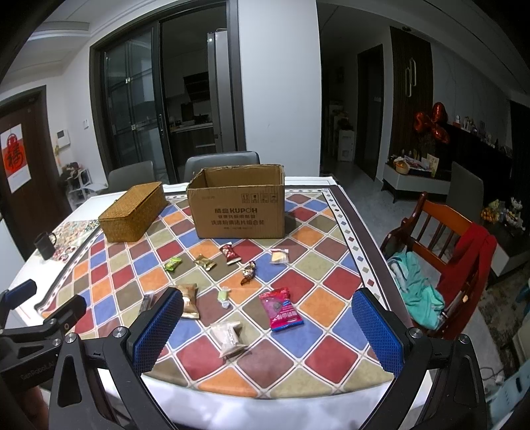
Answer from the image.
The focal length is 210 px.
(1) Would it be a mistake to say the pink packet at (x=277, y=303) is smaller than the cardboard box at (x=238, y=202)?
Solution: no
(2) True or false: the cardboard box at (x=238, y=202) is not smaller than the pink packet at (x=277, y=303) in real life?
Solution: true
